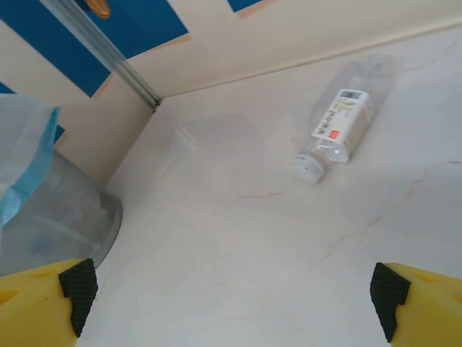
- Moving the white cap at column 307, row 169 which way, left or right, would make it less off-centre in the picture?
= left
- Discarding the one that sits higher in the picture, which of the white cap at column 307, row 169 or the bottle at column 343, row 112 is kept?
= the white cap
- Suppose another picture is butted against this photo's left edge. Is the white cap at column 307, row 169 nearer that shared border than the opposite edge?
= no
